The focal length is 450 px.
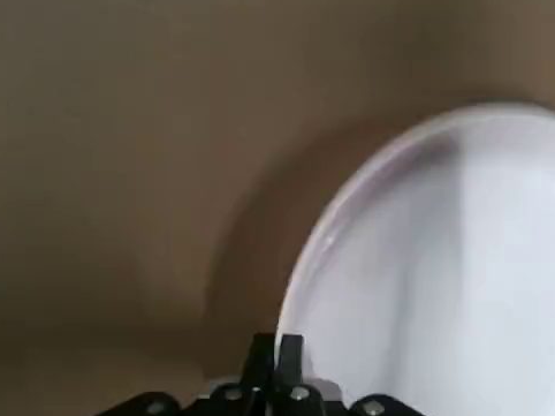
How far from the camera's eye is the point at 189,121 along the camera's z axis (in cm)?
15.2

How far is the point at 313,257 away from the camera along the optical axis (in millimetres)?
153

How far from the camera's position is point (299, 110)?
161mm

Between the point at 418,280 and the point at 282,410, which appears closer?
the point at 282,410

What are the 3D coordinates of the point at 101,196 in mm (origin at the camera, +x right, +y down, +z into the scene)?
(-56, -4, 147)

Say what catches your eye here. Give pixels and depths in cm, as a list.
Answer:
- plate [486, 277]: 17.7 cm

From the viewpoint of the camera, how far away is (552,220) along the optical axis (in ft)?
0.58

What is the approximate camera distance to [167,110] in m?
0.15

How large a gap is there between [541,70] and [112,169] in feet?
0.58

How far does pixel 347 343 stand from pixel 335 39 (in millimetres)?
111

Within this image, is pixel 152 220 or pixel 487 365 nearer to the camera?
pixel 152 220

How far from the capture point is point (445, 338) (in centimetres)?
17.7

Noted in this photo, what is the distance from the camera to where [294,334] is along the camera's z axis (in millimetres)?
148

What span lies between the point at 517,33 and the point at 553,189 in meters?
0.07

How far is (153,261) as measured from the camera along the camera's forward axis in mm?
153

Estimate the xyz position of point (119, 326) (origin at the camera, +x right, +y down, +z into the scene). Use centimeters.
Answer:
(-5.3, 4.0, 15.2)

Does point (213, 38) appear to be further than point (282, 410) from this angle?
Yes

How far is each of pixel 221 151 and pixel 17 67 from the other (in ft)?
0.21
